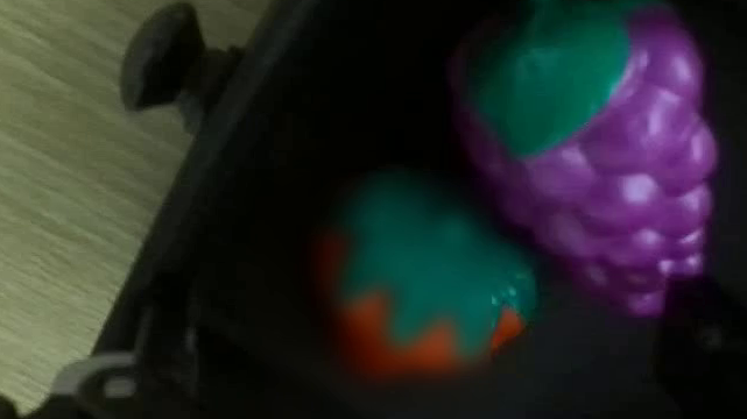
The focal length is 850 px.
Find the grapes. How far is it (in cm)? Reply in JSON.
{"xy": [622, 174], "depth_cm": 14.7}
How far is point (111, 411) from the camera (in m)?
0.110
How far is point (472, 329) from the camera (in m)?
0.170
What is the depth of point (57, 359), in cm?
24.0
